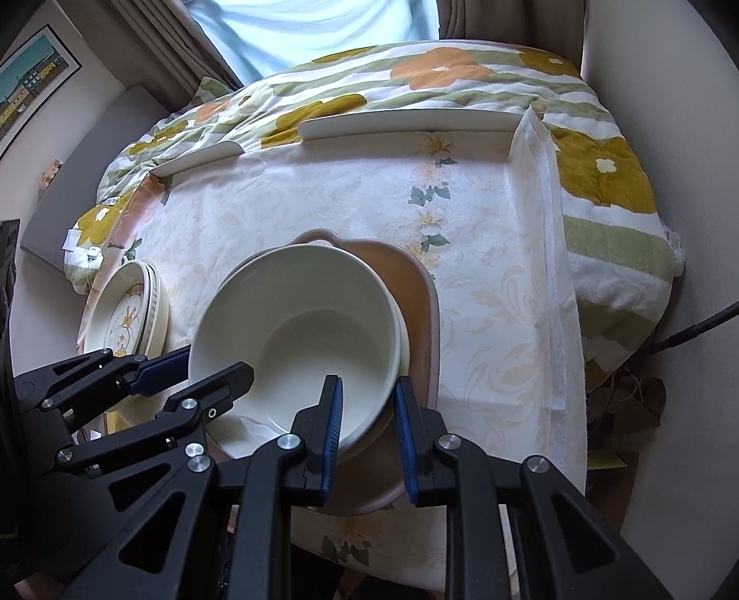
Determine the distance from the spot at pixel (434, 382) to the spot at pixel (351, 386). Use mm. Just the number.
44
how far away is the spot at pixel (434, 382) from the camera in this shot
Use mm. Just the number.
126
Does the camera see the spot at pixel (351, 386) at a greater distance than the spot at pixel (314, 428)?
Yep
Of the two, the spot at pixel (532, 433) and the spot at pixel (327, 131), which is closest to the camera?
spot at pixel (532, 433)
Compute the depth of the spot at pixel (201, 184) in camera coordinates. Use mm. Just the number.
374
